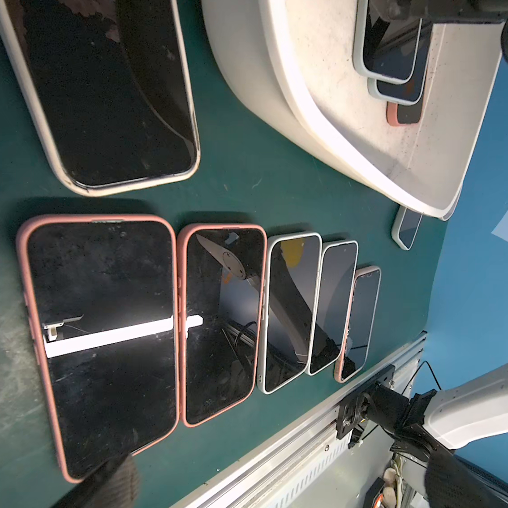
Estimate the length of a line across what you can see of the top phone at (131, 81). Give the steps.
Physical size ~ 7.6 cm
Edges: (26, 100), (188, 72)
Size in pixels = sqrt((188 - 26)**2 + (100 - 72)**2) = 164 px
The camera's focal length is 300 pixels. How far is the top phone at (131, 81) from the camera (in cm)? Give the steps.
Depth = focal length * physical size / size in pixels = 300 * 7.6 / 164 = 13.9 cm
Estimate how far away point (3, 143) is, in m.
0.126
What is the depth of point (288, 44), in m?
0.125
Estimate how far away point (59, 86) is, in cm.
12.8
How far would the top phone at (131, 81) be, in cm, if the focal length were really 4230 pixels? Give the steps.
Depth = focal length * physical size / size in pixels = 4230 * 7.6 / 164 = 196.0 cm
